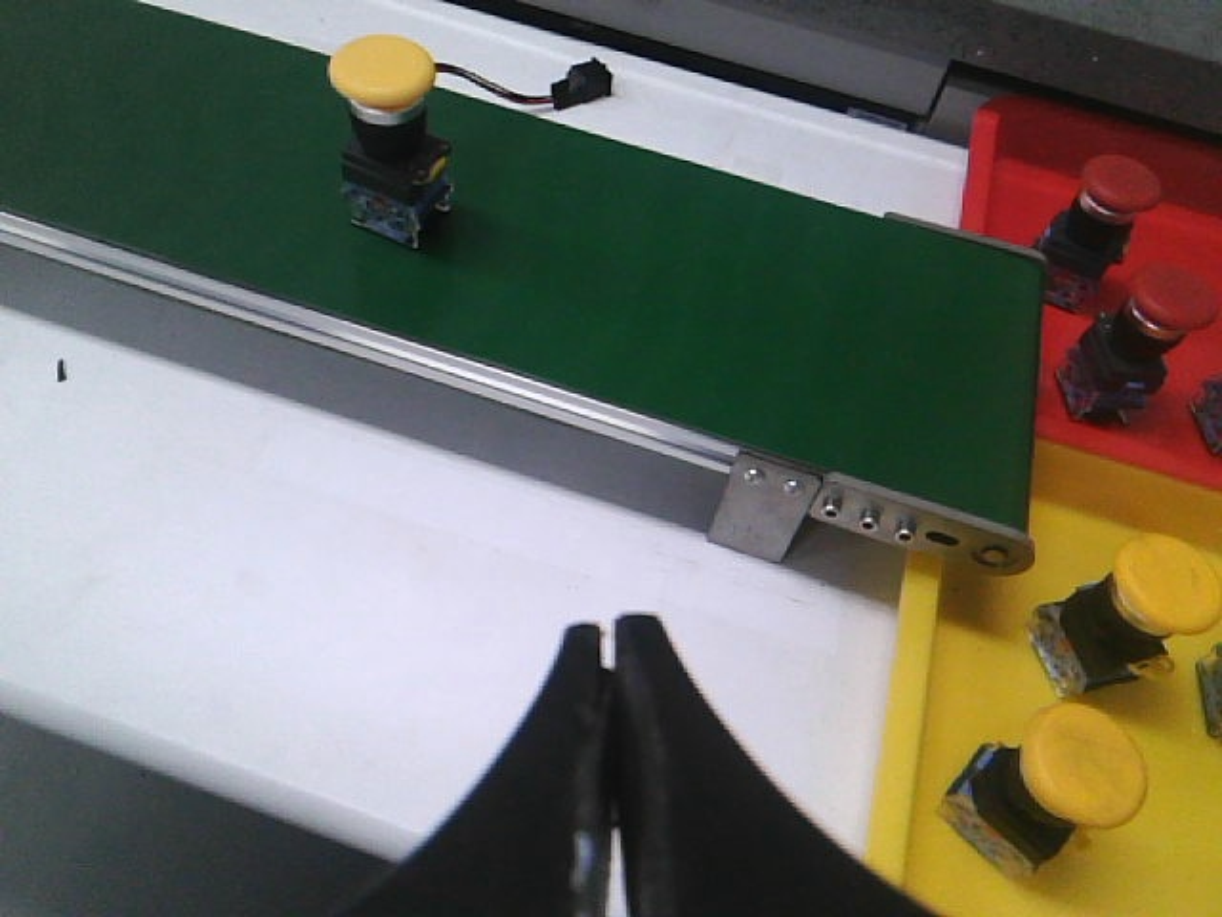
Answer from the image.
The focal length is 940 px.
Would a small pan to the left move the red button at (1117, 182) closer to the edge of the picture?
yes
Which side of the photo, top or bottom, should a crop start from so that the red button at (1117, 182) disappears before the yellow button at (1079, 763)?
top
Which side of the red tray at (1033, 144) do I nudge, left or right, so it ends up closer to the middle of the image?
right
